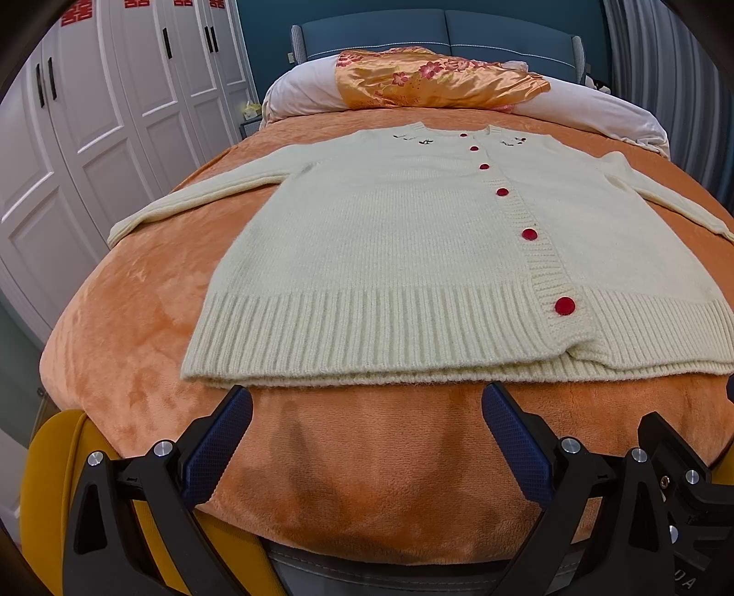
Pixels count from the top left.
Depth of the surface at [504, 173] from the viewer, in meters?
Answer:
About 0.308 m.
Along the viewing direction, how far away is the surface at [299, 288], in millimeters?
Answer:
About 200 mm.
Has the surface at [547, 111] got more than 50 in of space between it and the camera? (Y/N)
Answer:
N
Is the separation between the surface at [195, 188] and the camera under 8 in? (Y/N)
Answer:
N
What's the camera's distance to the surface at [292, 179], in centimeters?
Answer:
That's 35.4 cm.
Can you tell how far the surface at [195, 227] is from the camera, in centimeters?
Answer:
It's about 34.4 cm away.
